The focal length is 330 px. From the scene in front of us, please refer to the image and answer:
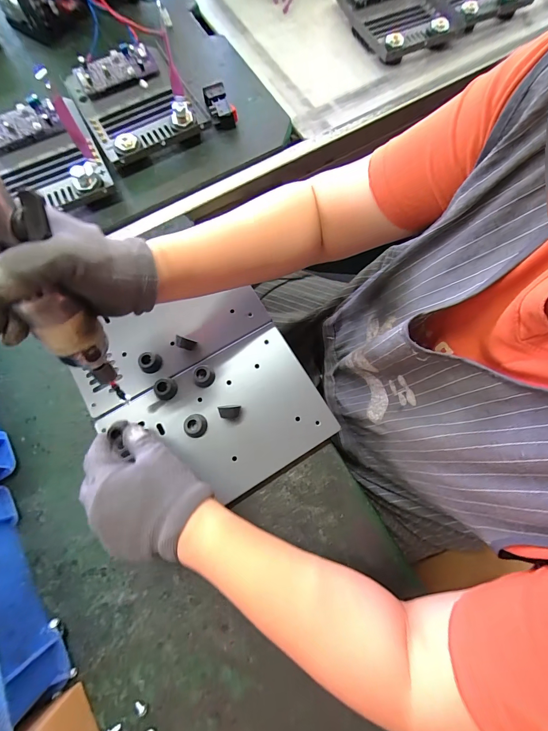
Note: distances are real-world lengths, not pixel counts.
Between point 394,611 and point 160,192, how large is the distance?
0.537 metres

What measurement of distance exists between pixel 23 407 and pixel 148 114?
1.435 feet

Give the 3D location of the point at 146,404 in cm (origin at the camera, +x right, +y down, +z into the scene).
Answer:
(-14.2, 4.3, 37.4)

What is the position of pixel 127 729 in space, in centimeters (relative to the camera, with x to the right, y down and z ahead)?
(-13.2, 32.8, 31.3)

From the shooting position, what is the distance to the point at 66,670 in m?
0.320

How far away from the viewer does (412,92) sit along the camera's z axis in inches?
19.86

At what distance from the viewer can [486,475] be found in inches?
9.18

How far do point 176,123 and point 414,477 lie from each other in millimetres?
545

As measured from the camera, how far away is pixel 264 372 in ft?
1.250

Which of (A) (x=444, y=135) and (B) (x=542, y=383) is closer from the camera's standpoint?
(B) (x=542, y=383)

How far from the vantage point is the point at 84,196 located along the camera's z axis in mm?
433

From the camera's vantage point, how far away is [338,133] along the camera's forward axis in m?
0.490

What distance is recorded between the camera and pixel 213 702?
31.8cm

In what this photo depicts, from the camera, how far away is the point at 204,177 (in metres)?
0.469

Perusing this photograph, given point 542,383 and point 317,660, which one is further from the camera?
point 317,660

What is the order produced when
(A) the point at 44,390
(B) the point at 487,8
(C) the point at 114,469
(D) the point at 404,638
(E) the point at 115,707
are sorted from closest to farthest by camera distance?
(D) the point at 404,638 → (C) the point at 114,469 → (E) the point at 115,707 → (A) the point at 44,390 → (B) the point at 487,8

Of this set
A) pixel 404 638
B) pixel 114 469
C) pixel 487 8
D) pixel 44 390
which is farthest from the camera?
pixel 487 8

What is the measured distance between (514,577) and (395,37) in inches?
29.20

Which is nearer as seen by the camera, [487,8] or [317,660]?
[317,660]

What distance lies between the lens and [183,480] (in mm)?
290

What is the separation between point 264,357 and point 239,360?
1.12 inches

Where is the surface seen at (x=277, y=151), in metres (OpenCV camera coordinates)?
(0.006, -0.314, 0.475)

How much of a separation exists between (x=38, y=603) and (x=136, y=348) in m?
0.268
